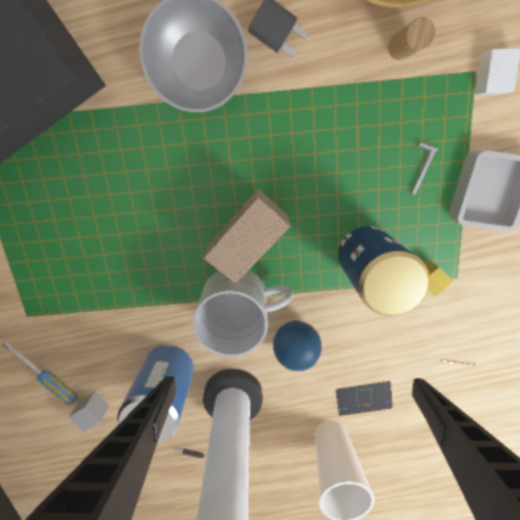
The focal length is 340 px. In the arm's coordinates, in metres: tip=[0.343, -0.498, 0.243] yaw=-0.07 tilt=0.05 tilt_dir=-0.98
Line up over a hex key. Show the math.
Hex key: at (425, 164)
Going straight down, the gripper lands at: (272, 237)
Error right in the picture ≈ 0.191 m
Error up in the picture ≈ 0.073 m
Picture right, in the arm's axes = (cos(yaw), sin(yaw)) = (cos(-0.07), sin(-0.07)) = (0.998, -0.070)
Picture up, in the arm's axes = (-sin(yaw), cos(yaw)) = (0.070, 0.998)
Move = error right · picture right + error up · picture up = 0.191 · (0.998, -0.070) + 0.073 · (0.070, 0.998) = (0.196, 0.059) m
Goal = tip + move = (0.343, -0.498) + (0.196, 0.059) = (0.539, -0.439) m
Distance to move = √(0.196² + 0.059²) = 0.205 m
Lined up before the move (within 0.02 m)? 0.205 ≥ 0.02, so no
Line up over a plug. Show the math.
Plug: at (275, 26)
Going straight down, the gripper lands at: (272, 237)
Error right in the picture ≈ 0.006 m
Error up in the picture ≈ 0.220 m
Picture right, in the arm's axes = (cos(yaw), sin(yaw)) = (cos(-0.07), sin(-0.07)) = (0.998, -0.070)
Picture up, in the arm's axes = (-sin(yaw), cos(yaw)) = (0.070, 0.998)
Move = error right · picture right + error up · picture up = 0.006 · (0.998, -0.070) + 0.220 · (0.070, 0.998) = (0.021, 0.219) m
Goal = tip + move = (0.343, -0.498) + (0.021, 0.219) = (0.364, -0.279) m
Distance to move = √(0.021² + 0.219²) = 0.220 m
Lined up before the move (within 0.02 m)? 0.220 ≥ 0.02, so no
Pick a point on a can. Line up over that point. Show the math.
Can: at (382, 270)
Going straight down, the gripper lands at: (272, 237)
Error right in the picture ≈ 0.112 m
Error up in the picture ≈ -0.024 m
Picture right, in the arm's axes = (cos(yaw), sin(yaw)) = (cos(-0.07), sin(-0.07)) = (0.998, -0.070)
Picture up, in the arm's axes = (-sin(yaw), cos(yaw)) = (0.070, 0.998)
Move = error right · picture right + error up · picture up = 0.112 · (0.998, -0.070) + (-0.024) · (0.070, 0.998) = (0.110, -0.032) m
Goal = tip + move = (0.343, -0.498) + (0.110, -0.032) = (0.453, -0.530) m
Distance to move = √(0.110² + (-0.032)²) = 0.115 m
Lined up before the move (within 0.02 m)? 0.115 ≥ 0.02, so no
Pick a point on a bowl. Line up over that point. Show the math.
Bowl: at (193, 52)
Going straight down, the gripper lands at: (272, 237)
Error right in the picture ≈ -0.085 m
Error up in the picture ≈ 0.200 m
Picture right, in the arm's axes = (cos(yaw), sin(yaw)) = (cos(-0.07), sin(-0.07)) = (0.998, -0.070)
Picture up, in the arm's axes = (-sin(yaw), cos(yaw)) = (0.070, 0.998)
Move = error right · picture right + error up · picture up = -0.085 · (0.998, -0.070) + 0.200 · (0.070, 0.998) = (-0.071, 0.206) m
Goal = tip + move = (0.343, -0.498) + (-0.071, 0.206) = (0.272, -0.292) m
Distance to move = √((-0.071)² + 0.206²) = 0.218 m
Lined up before the move (within 0.02 m)? 0.218 ≥ 0.02, so no
